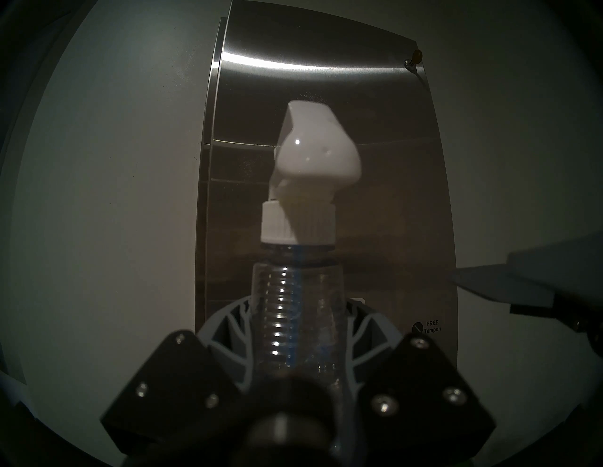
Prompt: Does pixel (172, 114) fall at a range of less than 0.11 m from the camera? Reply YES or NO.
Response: NO

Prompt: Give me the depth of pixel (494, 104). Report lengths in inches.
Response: 17.1

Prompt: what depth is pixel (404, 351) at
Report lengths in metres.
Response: 0.072

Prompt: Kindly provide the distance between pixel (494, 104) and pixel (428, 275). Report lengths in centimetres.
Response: 48.5

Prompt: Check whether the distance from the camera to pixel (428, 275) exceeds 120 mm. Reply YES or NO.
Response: YES

